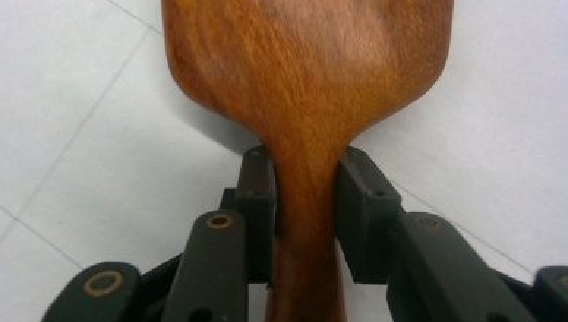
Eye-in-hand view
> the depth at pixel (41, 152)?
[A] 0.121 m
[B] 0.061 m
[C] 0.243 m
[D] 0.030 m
[A] 0.121 m
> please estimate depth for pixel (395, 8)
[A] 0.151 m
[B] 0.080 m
[B] 0.080 m
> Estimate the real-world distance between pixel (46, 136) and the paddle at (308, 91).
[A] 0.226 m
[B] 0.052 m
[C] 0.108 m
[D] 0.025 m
[C] 0.108 m
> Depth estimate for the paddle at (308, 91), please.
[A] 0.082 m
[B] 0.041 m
[A] 0.082 m
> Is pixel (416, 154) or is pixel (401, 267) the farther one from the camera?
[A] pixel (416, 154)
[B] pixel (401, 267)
[A] pixel (416, 154)
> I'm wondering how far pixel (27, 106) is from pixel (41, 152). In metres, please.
0.020 m
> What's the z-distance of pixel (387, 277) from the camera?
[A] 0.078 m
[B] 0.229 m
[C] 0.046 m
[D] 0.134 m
[A] 0.078 m
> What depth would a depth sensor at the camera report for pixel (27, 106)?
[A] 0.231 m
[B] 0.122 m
[B] 0.122 m
